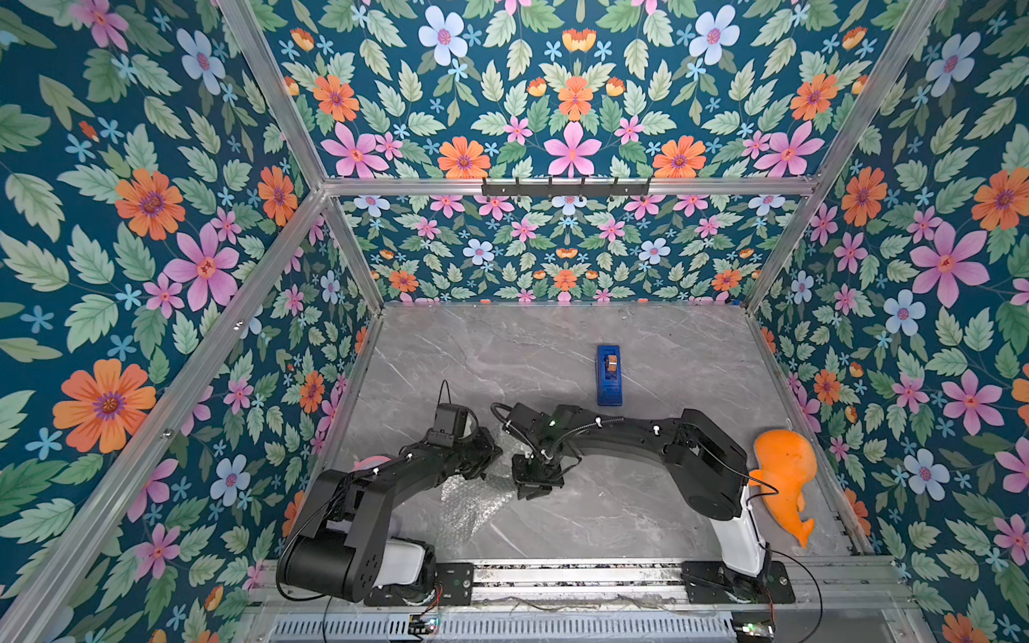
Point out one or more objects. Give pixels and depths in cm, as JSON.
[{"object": "black hook rail", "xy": [550, 189], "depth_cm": 93.6}]
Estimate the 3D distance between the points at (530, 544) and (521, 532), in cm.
2.9
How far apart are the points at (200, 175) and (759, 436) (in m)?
1.191
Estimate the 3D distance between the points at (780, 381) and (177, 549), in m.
1.342
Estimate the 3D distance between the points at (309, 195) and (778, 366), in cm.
131.5
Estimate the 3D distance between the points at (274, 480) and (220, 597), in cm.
20.7
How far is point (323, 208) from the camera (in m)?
0.943
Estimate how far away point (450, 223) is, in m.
1.046
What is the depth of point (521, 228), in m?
1.062
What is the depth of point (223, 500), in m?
0.695
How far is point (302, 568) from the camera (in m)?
0.425
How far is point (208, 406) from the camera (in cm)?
66.6
